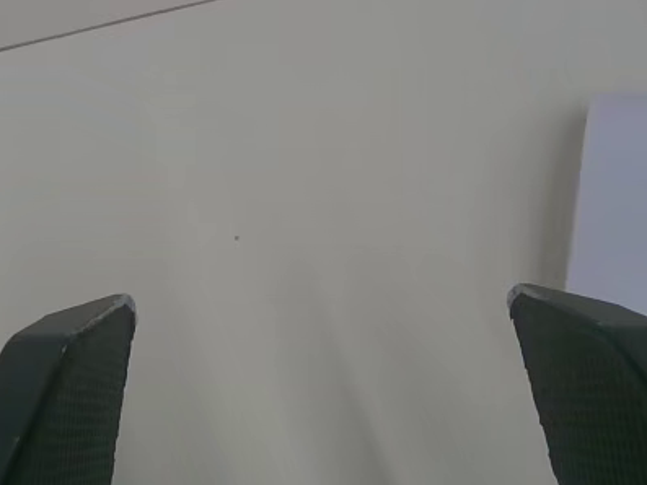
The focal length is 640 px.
Query: I need to know if the spot at (380,358) is closer than 40 cm to the camera. Reply YES or NO.
Result: YES
Query: I need to know if the spot at (108,435) is closer than 10 cm to the camera. Reply YES or NO.
Result: YES
Query: I need to know if the spot at (92,459) is closer than 3 cm to the camera. Reply YES or NO.
Result: NO
Query: I need to know if the spot at (538,397) is closer than 5.4 cm to the camera. Reply YES or NO.
Result: NO
Query: I need to know if the spot at (274,469) is closer than 7 cm to the camera. Reply YES or NO.
Result: NO
Query: I need to know if the spot at (312,435) is closer than 29 cm to the camera. Reply YES or NO.
Result: YES
